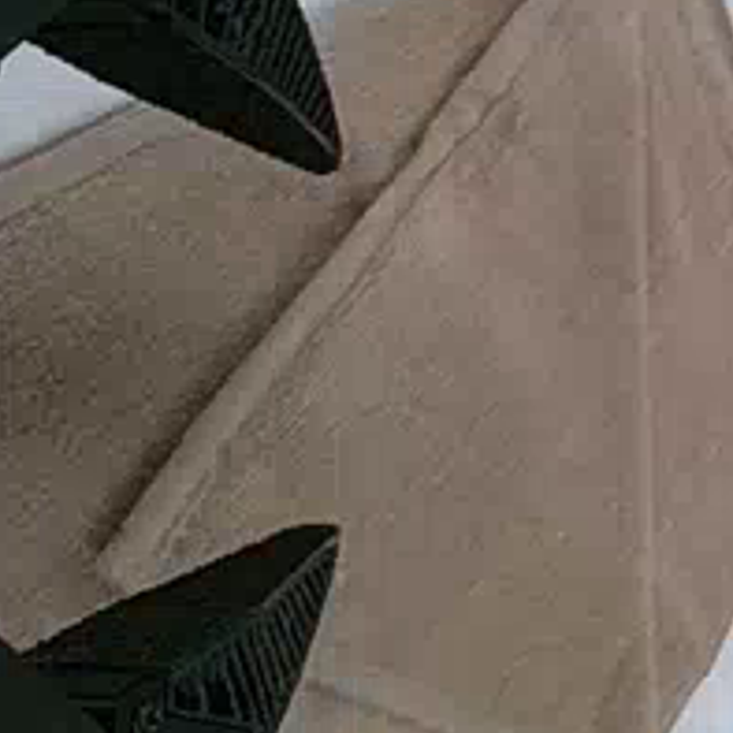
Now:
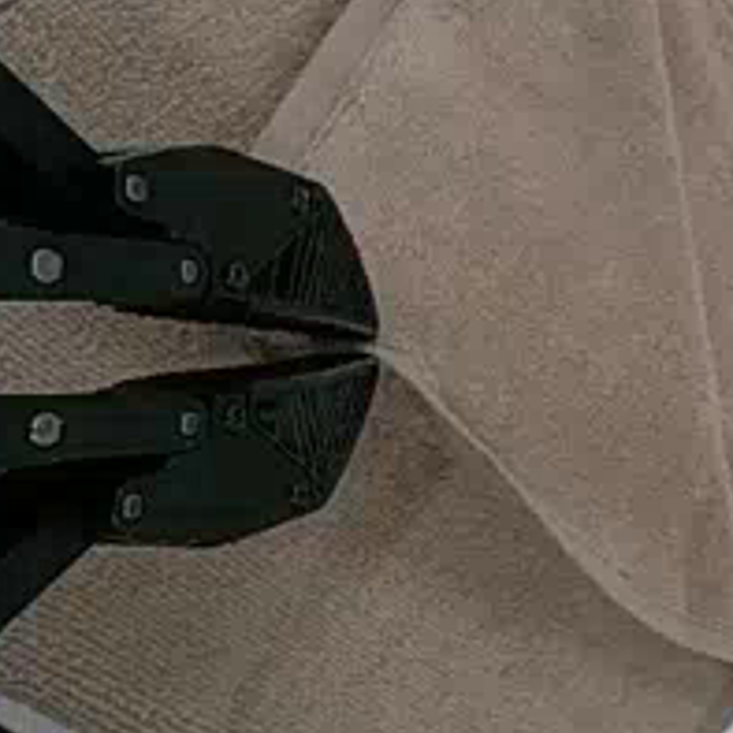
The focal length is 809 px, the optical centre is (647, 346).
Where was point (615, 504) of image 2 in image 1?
[550, 650]
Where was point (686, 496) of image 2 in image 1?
[612, 642]
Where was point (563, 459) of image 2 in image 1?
[511, 609]
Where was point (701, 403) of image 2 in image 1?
[635, 555]
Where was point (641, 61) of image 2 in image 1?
[624, 241]
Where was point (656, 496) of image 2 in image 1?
[586, 642]
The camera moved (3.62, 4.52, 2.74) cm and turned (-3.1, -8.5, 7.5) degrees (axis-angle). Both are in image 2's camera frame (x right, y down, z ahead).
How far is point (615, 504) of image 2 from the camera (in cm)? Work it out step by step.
In image 1: (550, 650)
Lens distortion: small
Without the rotation = (550, 650) rotated by (3.1, 8.5, -7.5) degrees = (708, 602)
Disparity in y = 602 - 504 = 98 px
Pixels from centre = 602 - 346 = 256 px
Depth = (focal length × move down - pixels from centre × move ahead) / disparity = (809 × 4.52 - 256 × 2.74) / 98 = (3656.68 - 701.44) / 98 = 2955.24 / 98 = 30.2 cm
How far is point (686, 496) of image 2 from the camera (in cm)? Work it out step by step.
In image 1: (612, 642)
Lens distortion: small
Without the rotation = (612, 642) rotated by (3.1, 8.5, -7.5) degrees = (767, 590)
Disparity in y = 590 - 496 = 94 px
Pixels from centre = 590 - 346 = 244 px
Depth = (focal length × move down - pixels from centre × move ahead) / disparity = (809 × 4.52 - 244 × 2.74) / 94 = (3656.68 - 668.56) / 94 = 2988.12 / 94 = 31.8 cm
